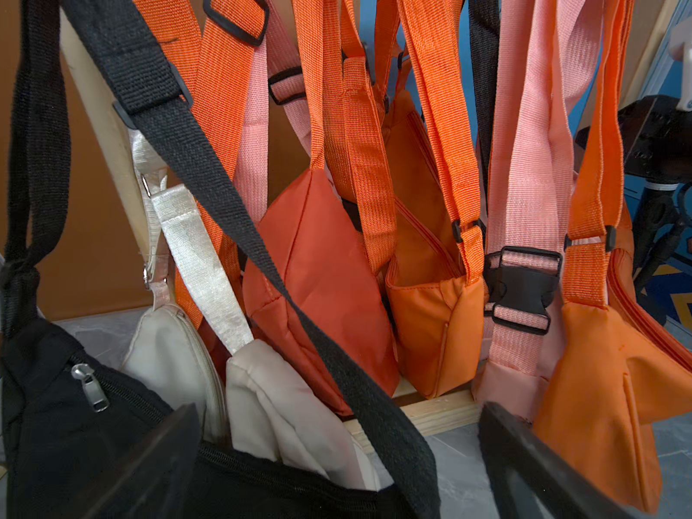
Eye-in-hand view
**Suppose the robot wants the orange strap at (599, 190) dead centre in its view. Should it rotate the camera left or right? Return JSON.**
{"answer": "right"}

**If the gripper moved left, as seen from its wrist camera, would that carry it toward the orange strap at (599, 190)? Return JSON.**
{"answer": "no"}

